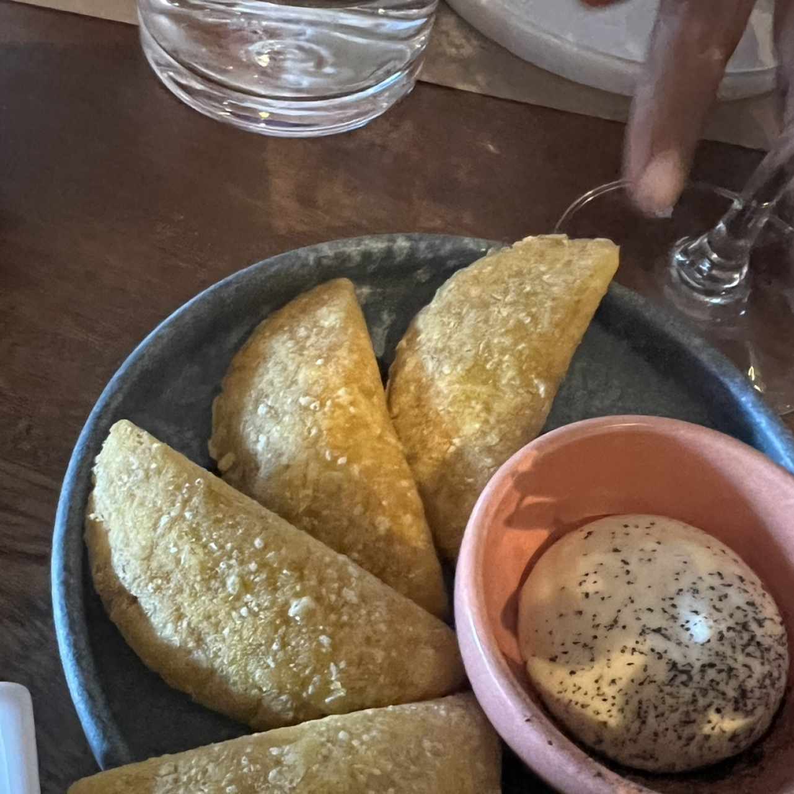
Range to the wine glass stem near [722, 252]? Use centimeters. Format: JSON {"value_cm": 46}
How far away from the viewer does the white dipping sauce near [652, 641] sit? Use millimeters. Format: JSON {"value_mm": 311}
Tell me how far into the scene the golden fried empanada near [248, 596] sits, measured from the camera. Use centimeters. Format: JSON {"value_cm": 31}
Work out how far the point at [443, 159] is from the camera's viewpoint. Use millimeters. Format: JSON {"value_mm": 463}
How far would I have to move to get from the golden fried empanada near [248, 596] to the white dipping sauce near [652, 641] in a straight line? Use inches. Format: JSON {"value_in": 4}
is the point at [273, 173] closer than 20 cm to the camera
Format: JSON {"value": false}
